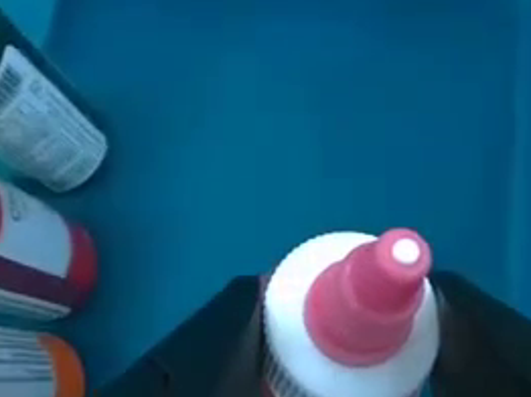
Assuming x increases rightward, does the pink cap @ <365, 294> have a smaller x-coordinate than the image's centre pixel?
No.

If the camera turned away from the pink cap @ <365, 294> by mistake, from which edge of the view would the pink cap @ <365, 294> leave, left or right?
Right.

After spinning the image a half circle, would the pink-capped bottle @ <353, 339> lie left or right of centre?
Left.

If I pad the canvas so the pink-capped bottle @ <353, 339> ends up centred, which side needs no padding, right or left?
Left.

